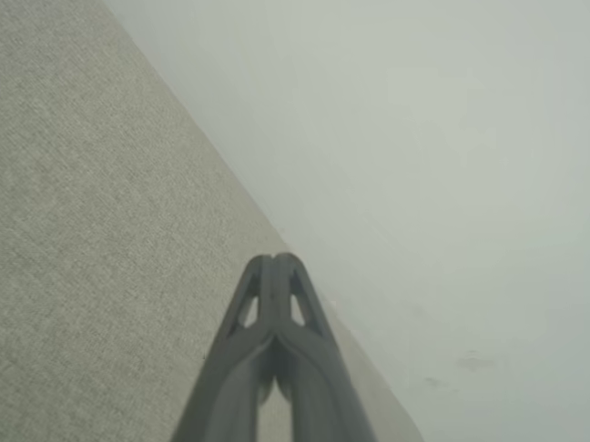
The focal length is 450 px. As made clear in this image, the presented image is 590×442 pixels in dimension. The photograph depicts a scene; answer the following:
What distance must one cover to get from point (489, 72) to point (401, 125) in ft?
0.404

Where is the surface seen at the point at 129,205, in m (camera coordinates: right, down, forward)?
(-0.095, -0.009, 0.257)

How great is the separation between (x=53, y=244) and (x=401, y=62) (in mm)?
477

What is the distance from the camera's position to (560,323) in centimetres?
78.3

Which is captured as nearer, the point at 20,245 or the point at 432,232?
the point at 20,245

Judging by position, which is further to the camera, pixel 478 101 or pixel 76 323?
pixel 478 101

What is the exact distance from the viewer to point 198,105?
59.0cm

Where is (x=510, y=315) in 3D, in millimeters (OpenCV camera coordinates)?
(378, 166, 777)

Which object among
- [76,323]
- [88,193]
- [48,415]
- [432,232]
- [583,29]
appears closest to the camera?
[48,415]

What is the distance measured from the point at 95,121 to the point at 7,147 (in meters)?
0.072

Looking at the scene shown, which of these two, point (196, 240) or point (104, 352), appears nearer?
point (104, 352)

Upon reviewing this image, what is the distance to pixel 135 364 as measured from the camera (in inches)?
8.31

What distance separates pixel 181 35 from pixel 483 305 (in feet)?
2.076

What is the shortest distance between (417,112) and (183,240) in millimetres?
408

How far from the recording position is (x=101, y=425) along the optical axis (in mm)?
183

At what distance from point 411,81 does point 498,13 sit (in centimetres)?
12.0

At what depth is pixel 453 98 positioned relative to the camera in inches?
22.76

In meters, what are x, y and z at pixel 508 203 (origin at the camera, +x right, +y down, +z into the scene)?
(0.314, -0.026, 0.657)

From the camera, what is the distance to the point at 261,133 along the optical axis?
1.994 feet

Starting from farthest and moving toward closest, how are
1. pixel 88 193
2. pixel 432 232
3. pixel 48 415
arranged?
pixel 432 232, pixel 88 193, pixel 48 415

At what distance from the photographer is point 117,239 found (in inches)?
9.33

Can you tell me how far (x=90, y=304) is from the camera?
20.3cm

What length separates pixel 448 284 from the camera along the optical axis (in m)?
0.742
